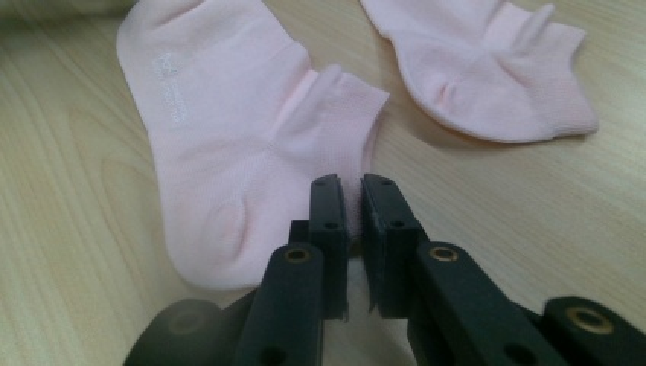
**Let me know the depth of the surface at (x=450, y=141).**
5.2 in.

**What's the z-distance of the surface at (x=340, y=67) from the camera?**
6.0 in.

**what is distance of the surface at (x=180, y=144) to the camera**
4.9 in.

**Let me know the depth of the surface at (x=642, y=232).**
4.2 in.

